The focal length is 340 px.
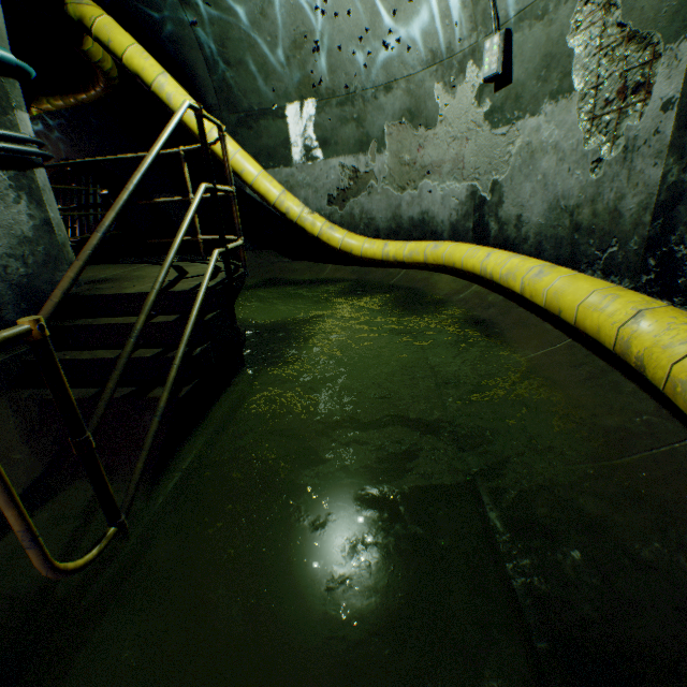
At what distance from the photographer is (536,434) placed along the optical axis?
2086mm

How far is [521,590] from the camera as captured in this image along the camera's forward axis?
1306 mm

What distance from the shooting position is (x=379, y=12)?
189 inches

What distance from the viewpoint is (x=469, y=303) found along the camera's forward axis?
4.34m

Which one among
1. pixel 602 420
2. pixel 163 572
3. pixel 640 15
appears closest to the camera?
pixel 163 572

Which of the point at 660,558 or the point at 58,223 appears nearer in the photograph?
the point at 660,558

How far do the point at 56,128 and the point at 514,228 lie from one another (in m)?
14.0

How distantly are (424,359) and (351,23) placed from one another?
5.18 meters

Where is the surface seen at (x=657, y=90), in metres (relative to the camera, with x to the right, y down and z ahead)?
(2.12, -1.71, 2.32)

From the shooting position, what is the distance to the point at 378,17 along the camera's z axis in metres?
4.85

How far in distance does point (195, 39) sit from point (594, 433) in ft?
25.2

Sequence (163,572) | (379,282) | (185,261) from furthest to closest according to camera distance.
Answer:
(379,282) → (185,261) → (163,572)

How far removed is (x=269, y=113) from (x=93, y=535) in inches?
277

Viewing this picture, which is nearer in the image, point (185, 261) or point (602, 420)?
point (602, 420)

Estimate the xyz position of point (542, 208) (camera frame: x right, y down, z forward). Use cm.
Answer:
(216, -146, 373)

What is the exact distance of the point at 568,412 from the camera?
219 centimetres

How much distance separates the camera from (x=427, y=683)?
117 centimetres

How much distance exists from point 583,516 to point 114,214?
2.55 metres

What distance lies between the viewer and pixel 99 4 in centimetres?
549

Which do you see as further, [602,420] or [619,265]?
[619,265]

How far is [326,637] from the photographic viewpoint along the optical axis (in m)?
1.31

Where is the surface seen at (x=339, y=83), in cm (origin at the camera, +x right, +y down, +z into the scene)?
(-6, -438, 577)

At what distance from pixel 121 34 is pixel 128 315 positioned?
5193mm
